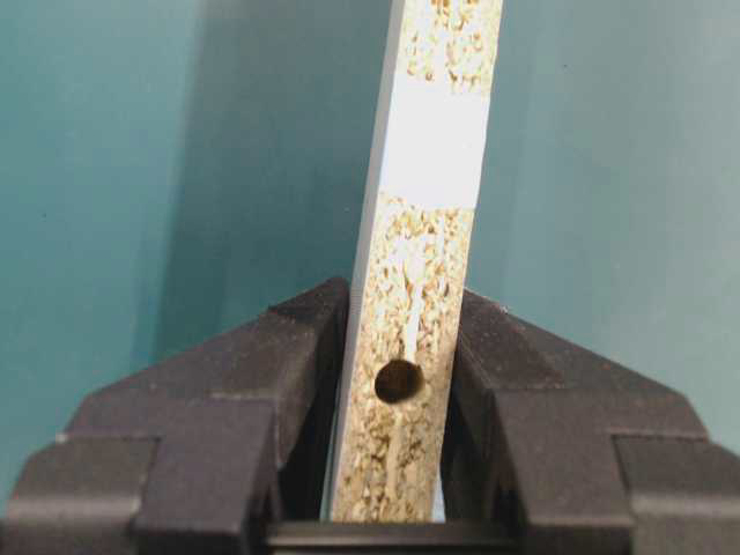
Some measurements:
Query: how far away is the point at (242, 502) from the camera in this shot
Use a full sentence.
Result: The image puts the point at (242, 502) at a depth of 6.7 cm.
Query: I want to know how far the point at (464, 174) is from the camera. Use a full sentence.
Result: The range from the camera to the point at (464, 174) is 12.8 cm.
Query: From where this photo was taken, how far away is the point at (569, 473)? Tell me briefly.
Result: The depth of the point at (569, 473) is 7.1 cm.
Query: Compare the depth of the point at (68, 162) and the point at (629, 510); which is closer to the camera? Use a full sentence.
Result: Out of the point at (68, 162) and the point at (629, 510), closest to the camera is the point at (629, 510).
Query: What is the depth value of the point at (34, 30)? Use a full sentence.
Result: The point at (34, 30) appears at a camera distance of 14.8 cm.
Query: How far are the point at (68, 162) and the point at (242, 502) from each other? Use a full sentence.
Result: The point at (68, 162) and the point at (242, 502) are 10.4 cm apart.
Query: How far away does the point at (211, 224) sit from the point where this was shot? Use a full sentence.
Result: From the lens, the point at (211, 224) is about 15.0 cm away.
